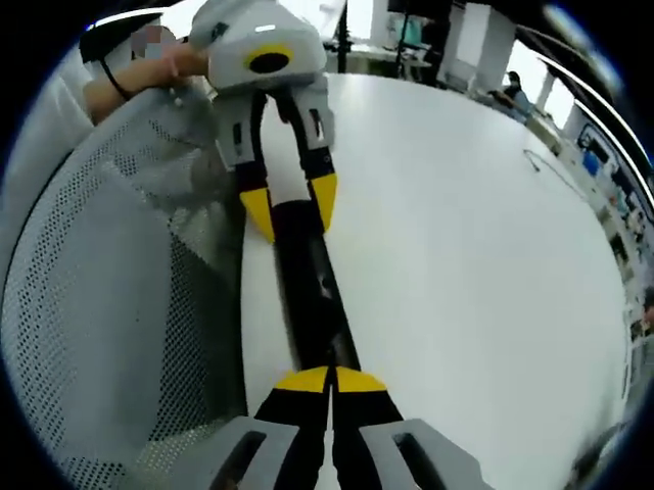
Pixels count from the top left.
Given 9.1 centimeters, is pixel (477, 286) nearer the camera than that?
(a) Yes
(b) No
(b)
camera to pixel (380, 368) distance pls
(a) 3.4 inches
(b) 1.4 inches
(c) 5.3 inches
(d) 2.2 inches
(c)
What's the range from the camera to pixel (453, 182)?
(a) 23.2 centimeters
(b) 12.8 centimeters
(a)
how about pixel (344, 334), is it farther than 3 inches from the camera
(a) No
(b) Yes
(b)
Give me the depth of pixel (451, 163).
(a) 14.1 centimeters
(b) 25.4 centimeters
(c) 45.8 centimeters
(b)
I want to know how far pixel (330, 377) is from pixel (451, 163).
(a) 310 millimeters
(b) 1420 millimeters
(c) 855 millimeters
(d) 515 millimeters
(a)
